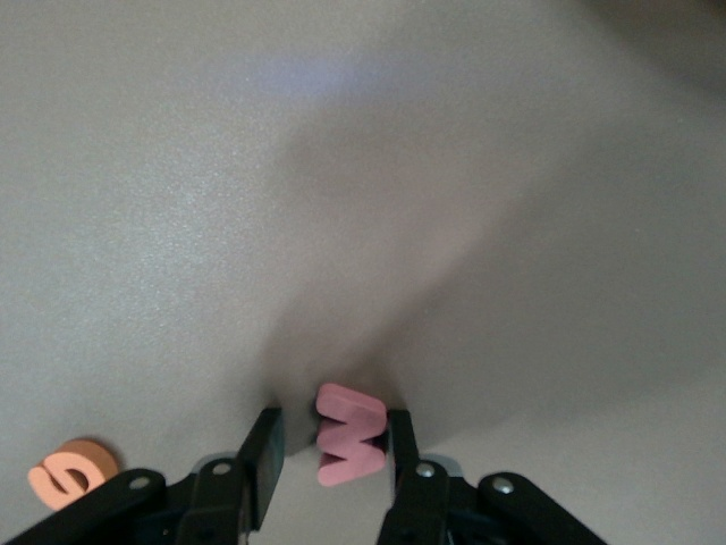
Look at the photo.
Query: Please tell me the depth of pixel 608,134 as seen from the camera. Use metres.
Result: approximately 0.132 metres
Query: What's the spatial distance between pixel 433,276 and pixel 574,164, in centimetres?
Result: approximately 5.5 centimetres
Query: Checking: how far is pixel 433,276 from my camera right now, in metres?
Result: approximately 0.143 metres
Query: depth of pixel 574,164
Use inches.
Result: approximately 5.3 inches
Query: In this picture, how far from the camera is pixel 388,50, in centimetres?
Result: approximately 12.8 centimetres
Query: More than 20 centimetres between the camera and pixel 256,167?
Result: no
